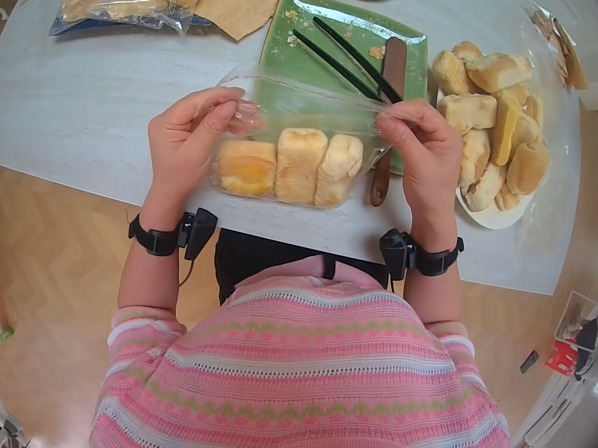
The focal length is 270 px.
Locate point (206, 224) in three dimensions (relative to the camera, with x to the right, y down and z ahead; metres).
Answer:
(-0.112, 0.001, 0.311)

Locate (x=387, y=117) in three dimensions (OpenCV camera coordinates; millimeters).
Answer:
(80, -93, 215)

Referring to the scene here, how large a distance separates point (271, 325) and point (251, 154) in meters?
0.17

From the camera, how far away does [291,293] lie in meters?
0.25

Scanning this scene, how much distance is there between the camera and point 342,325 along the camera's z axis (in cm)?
22.8

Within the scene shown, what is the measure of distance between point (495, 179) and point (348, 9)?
0.33 m

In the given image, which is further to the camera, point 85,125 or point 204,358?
point 85,125

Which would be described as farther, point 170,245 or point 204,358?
point 170,245

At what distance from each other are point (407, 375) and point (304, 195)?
0.725ft

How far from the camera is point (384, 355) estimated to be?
198mm

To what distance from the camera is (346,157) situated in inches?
10.10

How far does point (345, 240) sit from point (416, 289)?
4.75 inches

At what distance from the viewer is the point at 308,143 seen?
0.840ft

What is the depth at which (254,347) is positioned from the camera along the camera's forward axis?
0.21m

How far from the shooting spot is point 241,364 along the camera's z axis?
0.627ft

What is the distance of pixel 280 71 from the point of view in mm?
299

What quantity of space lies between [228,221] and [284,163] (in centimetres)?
11.9

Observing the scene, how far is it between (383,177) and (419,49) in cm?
22.1

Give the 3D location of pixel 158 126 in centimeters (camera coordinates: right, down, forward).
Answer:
(-12.3, -8.7, 20.2)

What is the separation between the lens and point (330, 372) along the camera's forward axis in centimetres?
18.5
